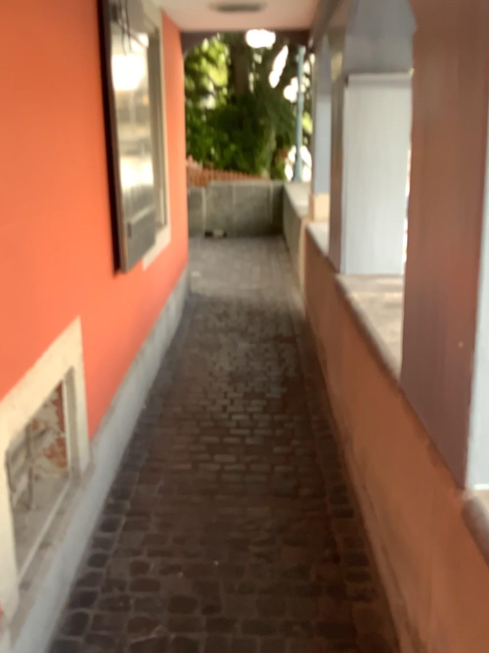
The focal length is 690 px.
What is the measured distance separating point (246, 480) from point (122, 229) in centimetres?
124

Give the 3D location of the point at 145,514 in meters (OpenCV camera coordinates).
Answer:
(-0.38, 0.72, 2.64)

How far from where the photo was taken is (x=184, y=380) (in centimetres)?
397

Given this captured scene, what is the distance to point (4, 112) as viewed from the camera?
1696 mm

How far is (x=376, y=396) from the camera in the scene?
2236 mm

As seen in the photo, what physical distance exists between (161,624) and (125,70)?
2.35m

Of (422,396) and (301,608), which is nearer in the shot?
(422,396)

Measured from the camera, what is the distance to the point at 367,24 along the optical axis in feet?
10.2

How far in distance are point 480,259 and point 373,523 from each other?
1309mm

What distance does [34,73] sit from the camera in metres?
1.93

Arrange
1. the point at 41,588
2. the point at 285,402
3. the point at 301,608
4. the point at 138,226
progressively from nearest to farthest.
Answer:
1. the point at 41,588
2. the point at 301,608
3. the point at 138,226
4. the point at 285,402

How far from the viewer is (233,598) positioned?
2.16m

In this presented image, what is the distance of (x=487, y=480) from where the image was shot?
54.7 inches

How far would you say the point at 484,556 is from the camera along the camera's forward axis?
48.9 inches

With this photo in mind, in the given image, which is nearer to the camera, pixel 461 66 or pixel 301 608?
pixel 461 66

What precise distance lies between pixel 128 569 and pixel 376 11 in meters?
2.42

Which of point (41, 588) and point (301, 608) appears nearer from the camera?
point (41, 588)

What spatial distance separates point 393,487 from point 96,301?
1.36m

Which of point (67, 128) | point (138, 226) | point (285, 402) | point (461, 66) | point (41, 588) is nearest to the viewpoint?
point (461, 66)

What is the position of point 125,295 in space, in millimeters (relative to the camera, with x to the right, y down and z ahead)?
(-574, -151, 3302)

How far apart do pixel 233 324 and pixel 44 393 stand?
295 cm

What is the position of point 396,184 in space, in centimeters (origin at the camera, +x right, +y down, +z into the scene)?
(70, -65, 317)

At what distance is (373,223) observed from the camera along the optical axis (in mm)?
3339
